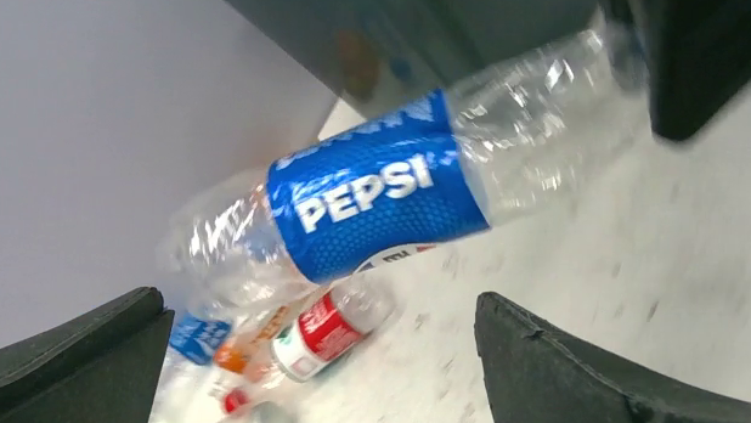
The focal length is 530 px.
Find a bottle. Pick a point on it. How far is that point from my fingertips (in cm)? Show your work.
Where the fingertips would meet: pixel (317, 301), depth: about 14.9 cm
Bottle: pixel (444, 168), depth: about 19.1 cm
Forward = object depth - fingertip depth = 19.1 - 14.9 = 4.2 cm
Right of the fingertips: about 4.4 cm
Down from the fingertips: about -4.3 cm
Straight-line distance = sqrt(forward^2 + right^2 + down^2) = sqrt(4.2^2 + 4.4^2 + (-4.3)^2) = 7.4 cm
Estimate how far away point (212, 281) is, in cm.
23.9
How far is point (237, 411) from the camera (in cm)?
56.2
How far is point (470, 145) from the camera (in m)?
0.19
